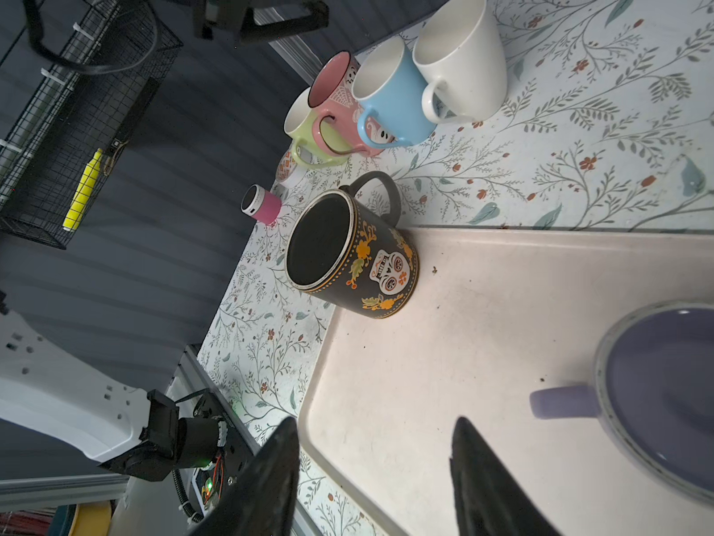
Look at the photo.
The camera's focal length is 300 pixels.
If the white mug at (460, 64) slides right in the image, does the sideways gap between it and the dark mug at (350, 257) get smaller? No.
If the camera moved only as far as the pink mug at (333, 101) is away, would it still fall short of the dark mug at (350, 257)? No.
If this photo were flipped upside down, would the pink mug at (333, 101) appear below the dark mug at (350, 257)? Yes.
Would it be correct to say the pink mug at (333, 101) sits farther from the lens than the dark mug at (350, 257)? Yes.
